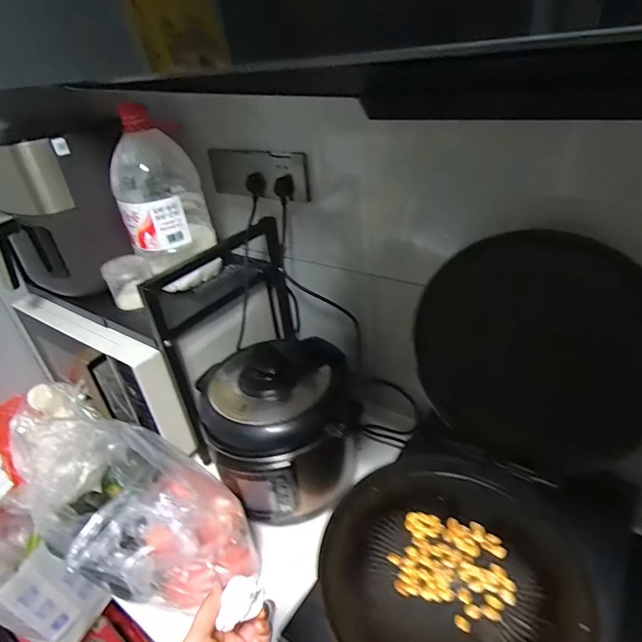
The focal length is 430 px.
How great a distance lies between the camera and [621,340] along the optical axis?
595 mm

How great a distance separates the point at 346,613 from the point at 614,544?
0.363 metres

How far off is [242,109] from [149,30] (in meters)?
0.351

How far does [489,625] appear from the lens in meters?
0.508

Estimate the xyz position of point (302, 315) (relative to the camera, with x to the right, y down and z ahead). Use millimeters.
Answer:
(-44, -12, 1025)

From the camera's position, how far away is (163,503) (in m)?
0.639

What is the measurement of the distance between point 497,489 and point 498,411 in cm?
11.2

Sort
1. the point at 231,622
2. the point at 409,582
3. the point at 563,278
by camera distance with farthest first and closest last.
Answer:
1. the point at 563,278
2. the point at 409,582
3. the point at 231,622

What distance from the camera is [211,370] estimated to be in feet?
2.743

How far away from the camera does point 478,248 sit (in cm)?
61.8

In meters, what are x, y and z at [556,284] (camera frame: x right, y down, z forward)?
(0.336, -0.052, 0.617)

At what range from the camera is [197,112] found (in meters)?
0.834

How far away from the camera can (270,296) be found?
102.5 centimetres

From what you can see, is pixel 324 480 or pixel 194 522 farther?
pixel 324 480

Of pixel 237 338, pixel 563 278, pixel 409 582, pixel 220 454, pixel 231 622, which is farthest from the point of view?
pixel 237 338

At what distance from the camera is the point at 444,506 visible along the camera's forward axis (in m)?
0.638

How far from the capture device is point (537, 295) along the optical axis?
2.056 feet

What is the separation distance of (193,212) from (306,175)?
0.842 feet

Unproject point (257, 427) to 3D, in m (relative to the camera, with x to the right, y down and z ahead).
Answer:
(-0.101, 0.169, 0.687)

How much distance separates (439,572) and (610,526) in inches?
9.14

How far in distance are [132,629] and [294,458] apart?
3.096ft

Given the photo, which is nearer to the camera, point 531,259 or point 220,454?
point 531,259

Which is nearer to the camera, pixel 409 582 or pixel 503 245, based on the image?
pixel 409 582
